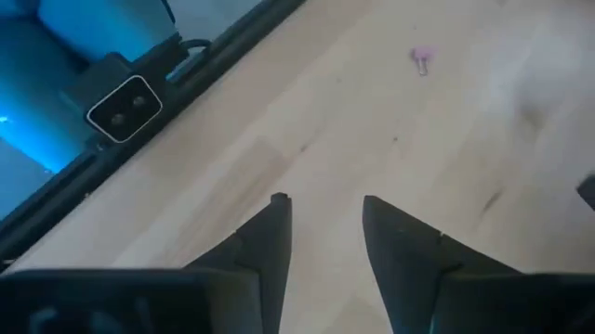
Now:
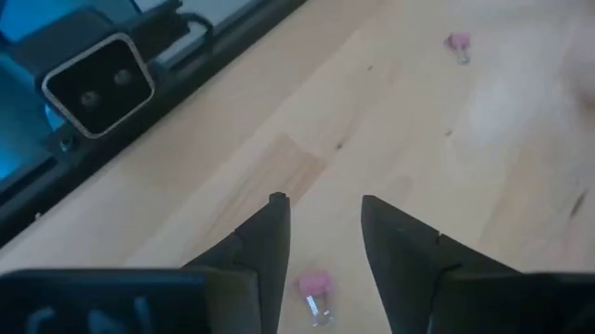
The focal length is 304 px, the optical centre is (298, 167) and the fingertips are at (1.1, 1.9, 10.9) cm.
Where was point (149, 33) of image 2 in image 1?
[157, 65]
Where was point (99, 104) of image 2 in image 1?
[123, 120]
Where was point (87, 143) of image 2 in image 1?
[116, 145]
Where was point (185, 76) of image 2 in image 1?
[187, 89]
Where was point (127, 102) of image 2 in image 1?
[143, 117]
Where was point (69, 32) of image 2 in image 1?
[101, 75]
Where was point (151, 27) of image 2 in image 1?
[158, 60]
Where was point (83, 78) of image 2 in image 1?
[112, 106]
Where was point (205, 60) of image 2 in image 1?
[203, 75]
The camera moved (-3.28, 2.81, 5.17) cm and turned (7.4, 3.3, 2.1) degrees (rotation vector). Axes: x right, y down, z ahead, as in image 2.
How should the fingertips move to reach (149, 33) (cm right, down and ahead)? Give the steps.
Same point in image 1: (157, 65)
Lens distortion: small
Without the rotation = (157, 65) rotated by (-7.4, -3.3, -2.1) degrees = (137, 110)
Parallax in y = 110 − 33 = 77 px
Pixels from centre = 110 − 167 = -57 px
Depth = (focal length × move down − pixels from centre × move ahead) ÷ parallax = (304 × 2.81 − (-57) × 5.17) ÷ 77 = (854.24 − (-294.69)) ÷ 77 = 1148.93 ÷ 77 = 14.9 cm
Right of the camera ≈ -7.4 cm
Down from the camera ≈ -6.7 cm
Offset = (right, down, depth) − fingertips = (-7.4, -6.7, 14.9) − (1.1, 1.9, 10.9) = (-8.5, -8.6, 4.0) cm
If I closed now, would that point be between the fingertips? no
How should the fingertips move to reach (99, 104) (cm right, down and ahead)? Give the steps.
Same point in image 1: (123, 120)
Lens distortion: small
Without the rotation = (123, 120) rotated by (-7.4, -3.3, -2.1) degrees = (100, 166)
Parallax in y = 166 − 104 = 62 px
Pixels from centre = 166 − 167 = -1 px
Depth = (focal length × move down − pixels from centre × move ahead) ÷ parallax = (304 × 2.81 − (-1) × 5.17) ÷ 62 = (854.24 − (-5.17)) ÷ 62 = 859.41 ÷ 62 = 13.9 cm
Right of the camera = (x − centre x) × depth ÷ focal length = (99 − 298) × 13.9 ÷ 304 = -9.1 cm
Down from the camera = (y − centre y) × depth ÷ focal length = (104 − 167) × 13.9 ÷ 304 = -2.9 cm
Offset = (right, down, depth) − fingertips = (-9.1, -2.9, 13.9) − (1.1, 1.9, 10.9) = (-10.2, -4.8, 3.0) cm
If I closed now, would that point be between the fingertips? no
